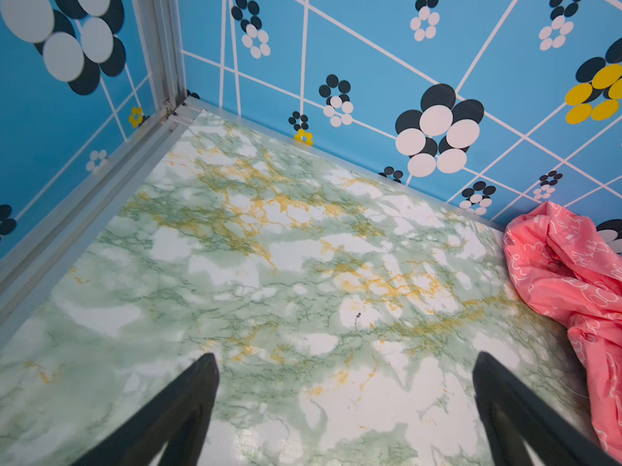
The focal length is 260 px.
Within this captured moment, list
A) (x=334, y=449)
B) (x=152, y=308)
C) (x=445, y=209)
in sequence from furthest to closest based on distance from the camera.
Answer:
1. (x=445, y=209)
2. (x=152, y=308)
3. (x=334, y=449)

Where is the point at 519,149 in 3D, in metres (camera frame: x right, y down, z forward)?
(0.381, -0.143, 0.424)

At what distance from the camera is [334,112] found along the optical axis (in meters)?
0.45

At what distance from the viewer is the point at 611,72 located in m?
0.31

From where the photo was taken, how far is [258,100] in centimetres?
46.8

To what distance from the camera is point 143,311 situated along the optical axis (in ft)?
0.98

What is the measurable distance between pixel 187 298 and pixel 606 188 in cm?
73.9

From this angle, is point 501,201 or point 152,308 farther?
point 501,201

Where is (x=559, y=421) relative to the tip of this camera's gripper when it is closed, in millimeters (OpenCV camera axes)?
(50, -1, -36)

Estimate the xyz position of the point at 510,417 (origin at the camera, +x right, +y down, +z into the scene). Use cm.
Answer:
(5.7, 4.9, 7.1)

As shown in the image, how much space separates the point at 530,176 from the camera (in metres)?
0.46

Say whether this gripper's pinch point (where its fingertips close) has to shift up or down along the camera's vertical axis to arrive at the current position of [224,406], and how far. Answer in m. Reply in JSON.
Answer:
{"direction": "down", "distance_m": 0.112}

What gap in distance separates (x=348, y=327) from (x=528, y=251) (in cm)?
40.9

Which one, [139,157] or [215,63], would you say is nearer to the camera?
[139,157]

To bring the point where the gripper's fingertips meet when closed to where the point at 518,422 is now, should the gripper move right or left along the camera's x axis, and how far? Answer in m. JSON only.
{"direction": "right", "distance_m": 0.045}

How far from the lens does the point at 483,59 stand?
34.1 cm

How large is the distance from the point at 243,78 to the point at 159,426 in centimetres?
47.5

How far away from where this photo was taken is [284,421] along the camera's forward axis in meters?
0.28

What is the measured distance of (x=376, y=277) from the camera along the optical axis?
38.8cm

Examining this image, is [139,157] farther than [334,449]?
Yes

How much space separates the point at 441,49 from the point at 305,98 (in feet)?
0.73

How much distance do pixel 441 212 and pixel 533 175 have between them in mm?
189

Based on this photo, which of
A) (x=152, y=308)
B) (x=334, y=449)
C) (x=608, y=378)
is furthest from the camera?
(x=608, y=378)

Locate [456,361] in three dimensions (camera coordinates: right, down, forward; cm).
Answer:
(20.7, 16.9, 35.3)

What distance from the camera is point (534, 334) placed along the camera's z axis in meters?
0.41

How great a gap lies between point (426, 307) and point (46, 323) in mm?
430

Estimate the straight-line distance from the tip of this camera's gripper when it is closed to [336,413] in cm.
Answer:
24.2
